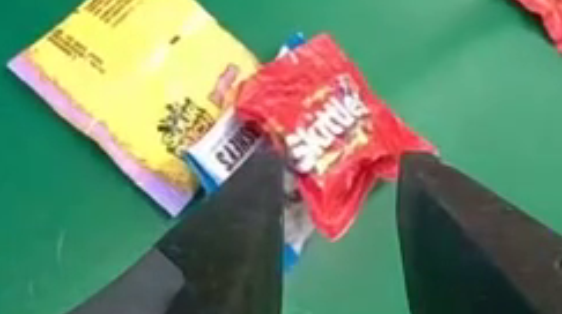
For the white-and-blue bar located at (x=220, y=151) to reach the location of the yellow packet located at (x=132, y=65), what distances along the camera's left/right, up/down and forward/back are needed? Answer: left by 3.4 centimetres, up by 3.2 centimetres, forward by 0.7 centimetres
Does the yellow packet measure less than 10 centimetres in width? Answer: yep
